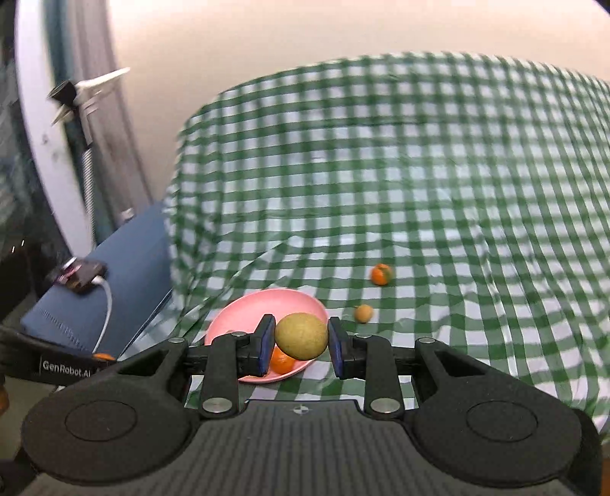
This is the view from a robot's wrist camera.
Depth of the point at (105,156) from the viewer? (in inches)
It's about 29.0 in away.

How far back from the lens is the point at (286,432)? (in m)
It's 0.049 m away.

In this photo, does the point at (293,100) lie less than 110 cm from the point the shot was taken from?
yes

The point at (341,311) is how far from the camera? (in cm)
Approximately 46.5 cm.

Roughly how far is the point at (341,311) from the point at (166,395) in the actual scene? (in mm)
That's roughly 423 mm.

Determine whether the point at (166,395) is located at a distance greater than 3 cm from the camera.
yes

